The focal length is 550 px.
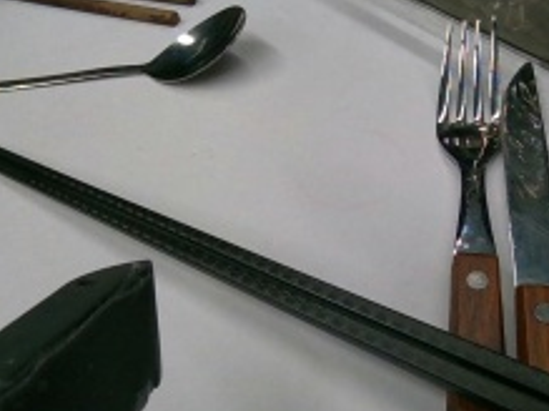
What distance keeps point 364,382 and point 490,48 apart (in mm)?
154

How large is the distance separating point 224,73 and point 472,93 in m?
0.10

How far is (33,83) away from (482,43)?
0.646ft

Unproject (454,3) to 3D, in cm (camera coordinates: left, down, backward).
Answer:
(-7.9, -8.8, -23.3)

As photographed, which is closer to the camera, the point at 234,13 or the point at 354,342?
the point at 354,342

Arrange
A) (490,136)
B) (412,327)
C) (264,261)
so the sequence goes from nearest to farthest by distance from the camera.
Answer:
1. (412,327)
2. (264,261)
3. (490,136)

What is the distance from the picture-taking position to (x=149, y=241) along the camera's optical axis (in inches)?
7.05

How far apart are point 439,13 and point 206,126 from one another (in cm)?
11.9

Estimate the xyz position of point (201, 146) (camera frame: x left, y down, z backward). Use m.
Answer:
(0.026, -0.022, -0.214)

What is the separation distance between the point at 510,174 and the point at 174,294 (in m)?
0.11

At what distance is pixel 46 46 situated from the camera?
11.25 inches

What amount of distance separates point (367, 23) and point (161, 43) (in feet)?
0.32

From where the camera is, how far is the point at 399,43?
0.776 feet

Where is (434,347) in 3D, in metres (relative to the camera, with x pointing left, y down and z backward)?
(-0.039, 0.034, -0.127)

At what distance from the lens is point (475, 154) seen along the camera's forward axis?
0.18m

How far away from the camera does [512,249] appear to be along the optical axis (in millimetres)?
150

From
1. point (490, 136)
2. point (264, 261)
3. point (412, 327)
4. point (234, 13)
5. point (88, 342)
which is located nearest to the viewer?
point (88, 342)

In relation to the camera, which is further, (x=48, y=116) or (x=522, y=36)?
(x=48, y=116)

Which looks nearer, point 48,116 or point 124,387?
point 124,387

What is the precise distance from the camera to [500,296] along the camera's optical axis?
0.448 ft

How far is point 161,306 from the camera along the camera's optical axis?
0.548 feet

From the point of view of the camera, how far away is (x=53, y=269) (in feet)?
0.61

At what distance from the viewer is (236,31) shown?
234 mm
